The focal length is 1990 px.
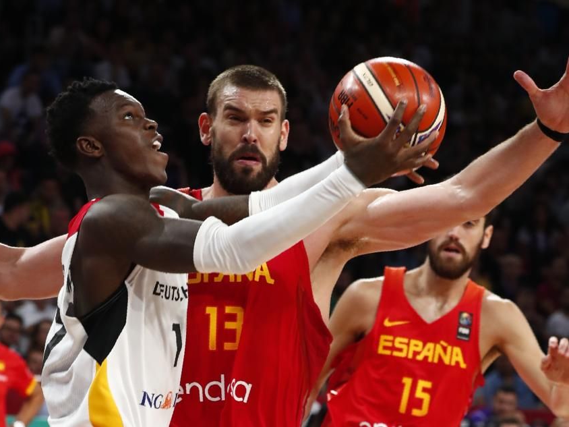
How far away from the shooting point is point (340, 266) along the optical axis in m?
7.73

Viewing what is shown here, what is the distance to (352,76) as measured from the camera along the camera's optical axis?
6.86 metres

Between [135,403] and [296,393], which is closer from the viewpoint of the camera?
[135,403]

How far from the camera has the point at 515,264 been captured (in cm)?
2349

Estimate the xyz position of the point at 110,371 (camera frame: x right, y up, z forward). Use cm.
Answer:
(-52, -47, 596)

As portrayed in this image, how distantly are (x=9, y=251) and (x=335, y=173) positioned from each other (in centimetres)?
257

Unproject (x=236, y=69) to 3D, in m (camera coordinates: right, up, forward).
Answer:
(-0.20, 0.58, 8.09)

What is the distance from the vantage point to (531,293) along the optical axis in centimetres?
2296

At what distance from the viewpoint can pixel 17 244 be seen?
1691 centimetres

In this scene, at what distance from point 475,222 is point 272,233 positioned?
599 cm

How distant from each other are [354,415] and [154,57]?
13037mm

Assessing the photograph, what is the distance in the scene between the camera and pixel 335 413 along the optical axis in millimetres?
10482

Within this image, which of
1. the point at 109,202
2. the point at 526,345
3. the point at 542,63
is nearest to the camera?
the point at 109,202

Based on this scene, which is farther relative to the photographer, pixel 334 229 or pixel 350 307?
pixel 350 307

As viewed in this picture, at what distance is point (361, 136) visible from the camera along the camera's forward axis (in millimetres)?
6373

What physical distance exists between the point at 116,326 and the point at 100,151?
639 mm

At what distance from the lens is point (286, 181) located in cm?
692

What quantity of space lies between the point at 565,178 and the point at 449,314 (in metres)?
17.9

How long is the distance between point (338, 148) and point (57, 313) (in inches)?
41.0

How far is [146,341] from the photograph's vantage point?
242 inches

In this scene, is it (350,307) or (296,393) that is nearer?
(296,393)

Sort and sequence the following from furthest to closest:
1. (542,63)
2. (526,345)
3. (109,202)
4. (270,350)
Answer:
(542,63) > (526,345) > (270,350) > (109,202)

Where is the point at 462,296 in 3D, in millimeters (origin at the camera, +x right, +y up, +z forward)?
(1027, -479, 11491)
